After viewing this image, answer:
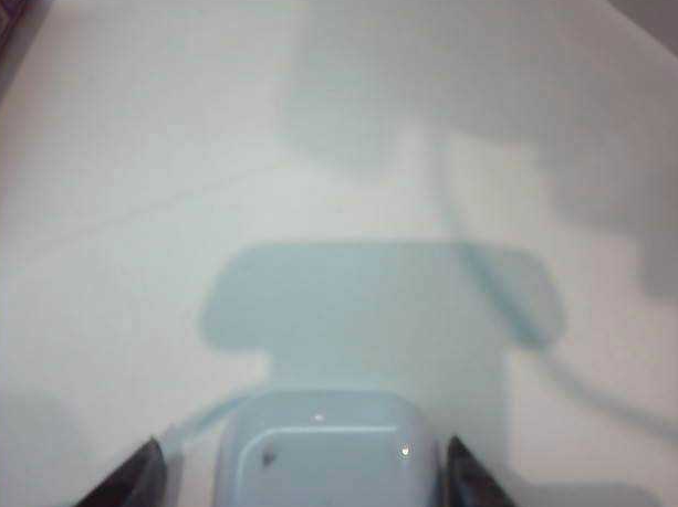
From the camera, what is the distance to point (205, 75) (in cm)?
13.9

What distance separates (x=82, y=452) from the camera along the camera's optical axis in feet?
0.35

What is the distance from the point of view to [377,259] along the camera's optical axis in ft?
0.41

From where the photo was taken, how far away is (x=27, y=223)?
0.12 meters

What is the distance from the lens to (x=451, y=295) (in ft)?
0.40

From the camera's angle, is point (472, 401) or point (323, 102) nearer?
point (472, 401)

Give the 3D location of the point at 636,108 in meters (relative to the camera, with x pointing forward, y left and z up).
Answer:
(0.140, -0.084, 0.041)

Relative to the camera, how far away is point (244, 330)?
0.12m

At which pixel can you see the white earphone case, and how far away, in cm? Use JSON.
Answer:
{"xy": [325, 456], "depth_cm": 9.7}

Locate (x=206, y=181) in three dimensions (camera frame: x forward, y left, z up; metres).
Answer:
(0.129, 0.034, 0.018)

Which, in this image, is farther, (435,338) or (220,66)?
(220,66)

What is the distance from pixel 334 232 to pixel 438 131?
41 millimetres

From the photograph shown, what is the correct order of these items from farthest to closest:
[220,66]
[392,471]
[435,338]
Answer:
[220,66] > [435,338] > [392,471]

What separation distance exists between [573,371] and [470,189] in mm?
51

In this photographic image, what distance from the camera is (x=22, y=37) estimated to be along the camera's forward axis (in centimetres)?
14.1

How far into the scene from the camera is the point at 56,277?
0.12 metres

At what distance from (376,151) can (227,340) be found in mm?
62

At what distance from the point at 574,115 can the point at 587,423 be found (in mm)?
82
